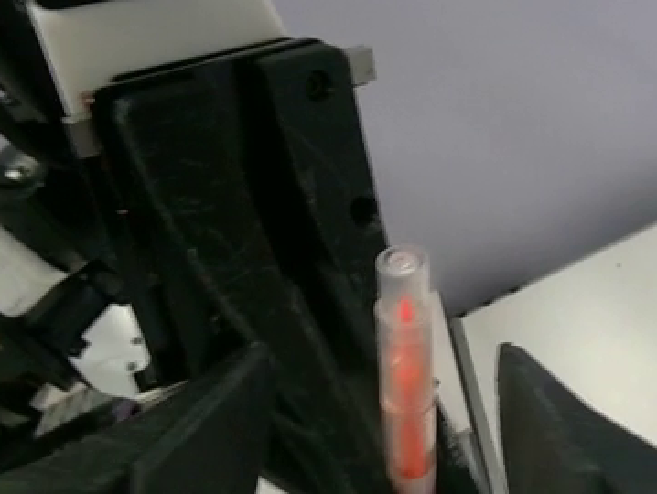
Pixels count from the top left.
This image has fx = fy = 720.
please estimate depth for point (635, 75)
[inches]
24.2 inches
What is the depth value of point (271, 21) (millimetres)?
188 millimetres
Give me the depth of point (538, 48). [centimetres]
60.2 centimetres
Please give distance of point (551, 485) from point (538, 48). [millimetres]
568 millimetres
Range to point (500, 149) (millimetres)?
651 millimetres
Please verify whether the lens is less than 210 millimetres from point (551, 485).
Yes
